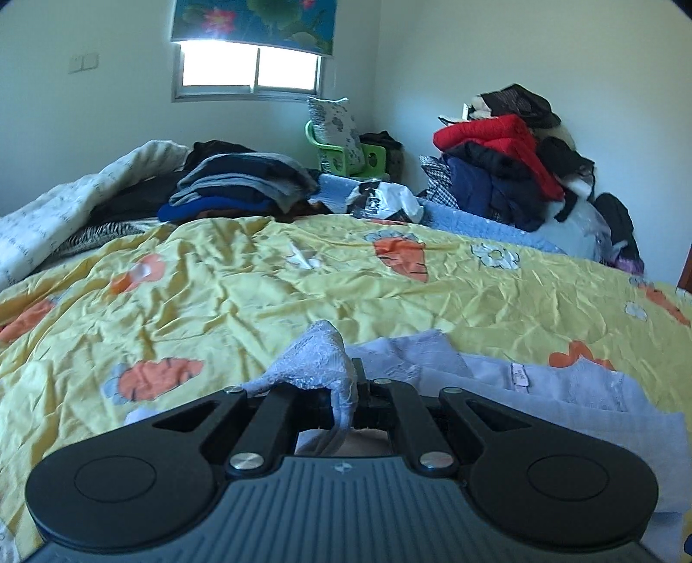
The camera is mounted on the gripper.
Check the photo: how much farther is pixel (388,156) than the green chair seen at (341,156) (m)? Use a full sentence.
Along the optical axis, pixel (388,156) is offset behind the green chair seen at (341,156) by 0.47 m.
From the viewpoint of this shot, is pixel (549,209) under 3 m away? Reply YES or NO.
YES
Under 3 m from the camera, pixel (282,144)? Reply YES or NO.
YES
